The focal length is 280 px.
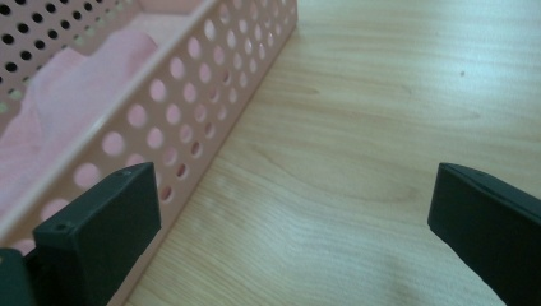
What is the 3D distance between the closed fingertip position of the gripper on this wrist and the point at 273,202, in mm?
52

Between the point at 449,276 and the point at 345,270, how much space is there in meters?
0.04

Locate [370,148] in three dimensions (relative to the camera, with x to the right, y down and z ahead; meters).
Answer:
(0.060, -0.002, 0.166)

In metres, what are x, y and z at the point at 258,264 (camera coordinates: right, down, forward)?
(-0.006, 0.057, 0.141)

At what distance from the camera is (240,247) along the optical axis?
0.486ft

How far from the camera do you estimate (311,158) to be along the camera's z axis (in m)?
0.17

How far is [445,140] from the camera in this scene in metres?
0.16

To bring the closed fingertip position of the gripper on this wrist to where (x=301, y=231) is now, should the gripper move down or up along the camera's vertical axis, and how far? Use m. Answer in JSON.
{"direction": "down", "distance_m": 0.035}

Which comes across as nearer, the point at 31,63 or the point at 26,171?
the point at 26,171

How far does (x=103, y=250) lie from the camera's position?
6.2cm

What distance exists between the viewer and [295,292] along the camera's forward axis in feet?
0.43

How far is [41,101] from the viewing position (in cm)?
19.9

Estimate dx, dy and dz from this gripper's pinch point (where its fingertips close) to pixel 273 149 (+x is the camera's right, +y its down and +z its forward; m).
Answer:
(-0.006, -0.008, 0.067)

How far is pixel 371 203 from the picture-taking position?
147 mm

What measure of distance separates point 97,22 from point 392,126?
29.7cm

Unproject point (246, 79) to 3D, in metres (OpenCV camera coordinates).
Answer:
(-0.016, -0.051, 0.194)

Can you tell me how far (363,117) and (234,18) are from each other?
0.10 meters

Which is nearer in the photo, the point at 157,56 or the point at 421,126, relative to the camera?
the point at 157,56

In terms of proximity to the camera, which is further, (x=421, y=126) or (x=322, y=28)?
(x=322, y=28)

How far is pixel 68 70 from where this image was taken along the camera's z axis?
0.740 ft

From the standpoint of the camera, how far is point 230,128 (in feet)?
0.63

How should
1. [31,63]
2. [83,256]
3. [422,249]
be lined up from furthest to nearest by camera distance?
[31,63]
[422,249]
[83,256]

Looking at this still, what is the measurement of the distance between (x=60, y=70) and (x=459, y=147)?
29.5 centimetres

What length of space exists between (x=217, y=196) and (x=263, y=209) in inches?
1.20

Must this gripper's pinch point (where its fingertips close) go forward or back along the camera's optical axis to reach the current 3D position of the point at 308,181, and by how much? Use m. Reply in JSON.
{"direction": "forward", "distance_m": 0.050}

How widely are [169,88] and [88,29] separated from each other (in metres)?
0.22

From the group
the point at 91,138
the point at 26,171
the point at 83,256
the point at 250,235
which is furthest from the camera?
the point at 26,171
